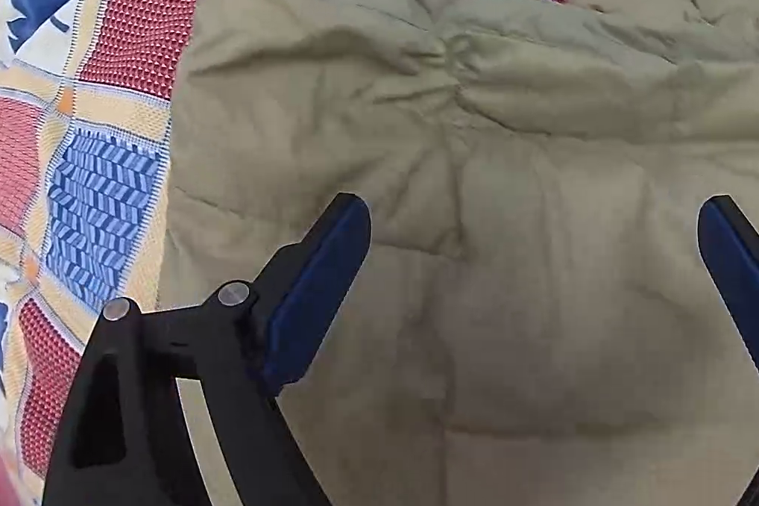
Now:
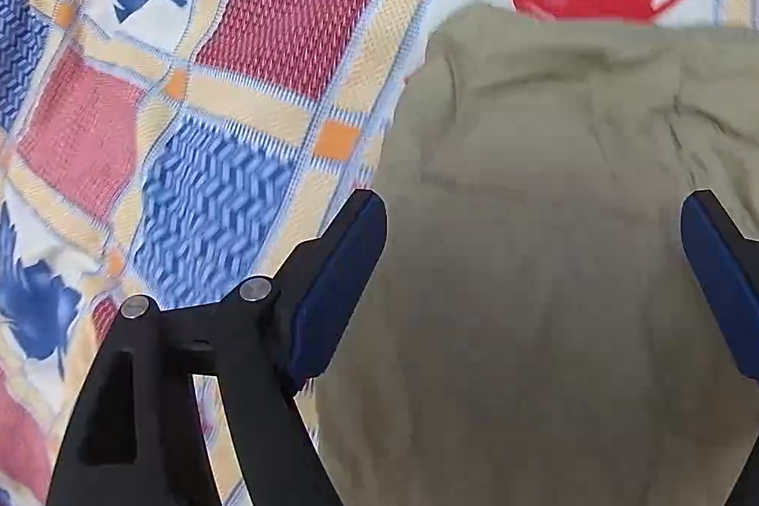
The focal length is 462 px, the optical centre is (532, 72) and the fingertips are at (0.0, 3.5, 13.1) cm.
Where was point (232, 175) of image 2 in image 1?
[114, 171]
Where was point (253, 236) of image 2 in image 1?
[133, 219]
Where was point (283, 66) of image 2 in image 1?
[146, 74]
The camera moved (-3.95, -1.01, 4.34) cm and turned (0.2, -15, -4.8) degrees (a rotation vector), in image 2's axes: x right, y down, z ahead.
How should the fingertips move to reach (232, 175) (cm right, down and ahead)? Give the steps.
In image 1: (114, 171)
Lens distortion: too large to triangulate
Depth by eye ≈ 17.3 cm
Right of the camera ≈ -13.5 cm
Down from the camera ≈ 4.7 cm
Offset = (right, down, depth) − fingertips = (-13.5, 4.7, 17.3) − (0.0, 3.5, 13.1) = (-13.5, 1.2, 4.2) cm
If I closed now, would that point be between the fingertips? no
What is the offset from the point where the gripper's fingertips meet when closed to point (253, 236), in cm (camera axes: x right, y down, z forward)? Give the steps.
In image 1: (133, 219)
Lens distortion: too large to triangulate
Depth by eye ≈ 16.1 cm
Right of the camera ≈ -11.9 cm
Down from the camera ≈ 7.0 cm
Offset = (right, down, depth) − fingertips = (-11.9, 7.0, 16.1) − (0.0, 3.5, 13.1) = (-11.9, 3.5, 3.0) cm
If I closed now, would that point be between the fingertips? no
